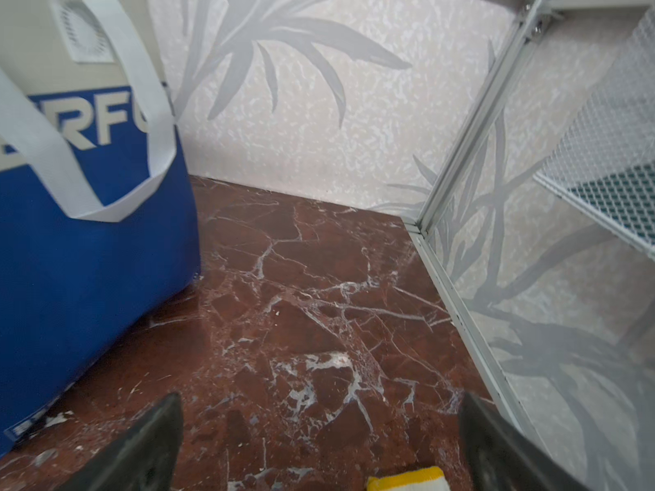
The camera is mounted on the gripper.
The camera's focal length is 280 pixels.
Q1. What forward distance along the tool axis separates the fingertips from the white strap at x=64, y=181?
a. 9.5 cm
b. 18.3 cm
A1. a. 9.5 cm

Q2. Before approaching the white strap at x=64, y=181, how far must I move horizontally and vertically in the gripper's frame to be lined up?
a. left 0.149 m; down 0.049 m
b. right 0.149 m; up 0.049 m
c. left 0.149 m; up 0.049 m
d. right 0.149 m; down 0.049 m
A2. c. left 0.149 m; up 0.049 m

